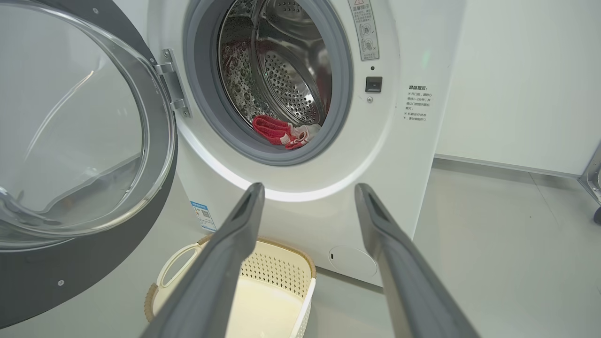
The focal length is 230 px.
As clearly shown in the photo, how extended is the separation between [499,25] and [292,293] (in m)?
0.865

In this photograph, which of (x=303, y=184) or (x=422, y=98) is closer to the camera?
(x=422, y=98)

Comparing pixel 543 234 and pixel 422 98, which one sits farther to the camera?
pixel 543 234

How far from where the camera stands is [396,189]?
33.9 centimetres

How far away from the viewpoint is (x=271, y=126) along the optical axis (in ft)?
1.572

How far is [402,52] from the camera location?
0.817 feet

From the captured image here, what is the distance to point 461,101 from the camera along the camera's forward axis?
70.8 cm

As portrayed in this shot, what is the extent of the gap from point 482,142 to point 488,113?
0.316 feet

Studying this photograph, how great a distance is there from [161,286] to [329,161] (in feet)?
1.167

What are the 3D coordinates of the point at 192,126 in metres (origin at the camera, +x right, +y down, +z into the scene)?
(-0.218, -0.124, 0.470)

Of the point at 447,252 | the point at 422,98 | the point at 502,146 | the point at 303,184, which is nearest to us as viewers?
the point at 422,98

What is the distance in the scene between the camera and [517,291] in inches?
18.02

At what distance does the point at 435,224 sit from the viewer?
64.4 cm

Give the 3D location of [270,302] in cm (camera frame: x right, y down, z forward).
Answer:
(-5.7, 24.0, 47.1)

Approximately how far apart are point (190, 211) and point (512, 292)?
2.875ft

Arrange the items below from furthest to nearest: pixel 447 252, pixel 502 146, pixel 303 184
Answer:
1. pixel 502 146
2. pixel 447 252
3. pixel 303 184

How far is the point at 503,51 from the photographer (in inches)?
23.85

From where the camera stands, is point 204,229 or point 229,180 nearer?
point 229,180

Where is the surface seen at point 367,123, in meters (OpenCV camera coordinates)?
(0.097, -0.088, 0.320)

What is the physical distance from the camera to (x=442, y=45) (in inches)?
9.14

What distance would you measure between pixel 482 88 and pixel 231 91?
72.5cm

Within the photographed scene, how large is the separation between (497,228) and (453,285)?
0.864ft

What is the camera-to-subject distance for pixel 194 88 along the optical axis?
0.424 m
